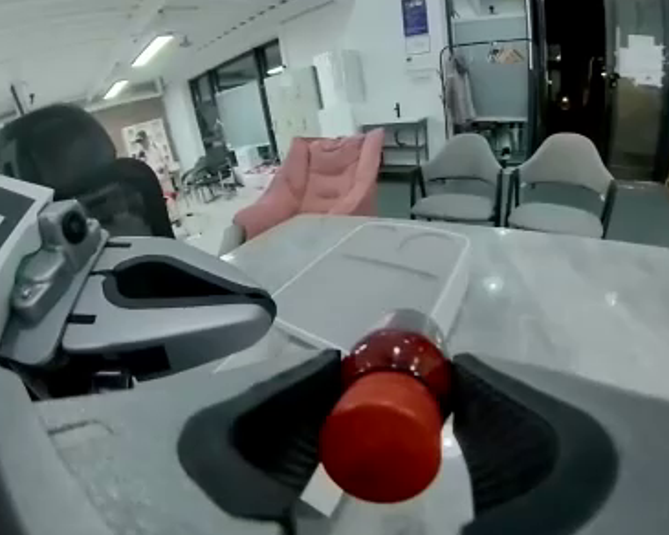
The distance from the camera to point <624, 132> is 170 cm.
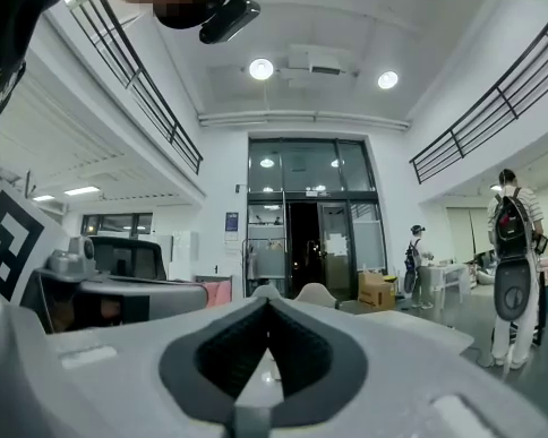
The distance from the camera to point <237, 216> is 387 cm.
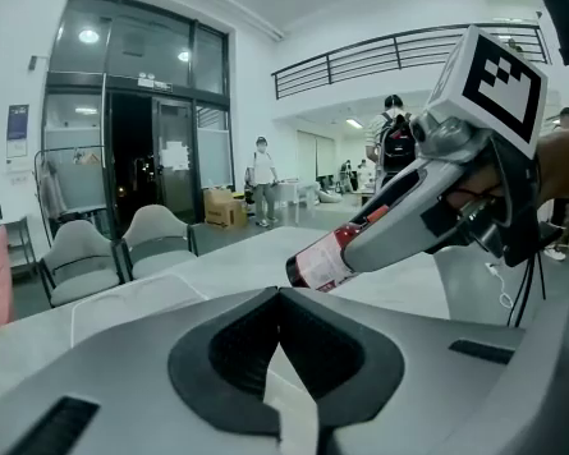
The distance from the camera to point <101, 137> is 196 cm.
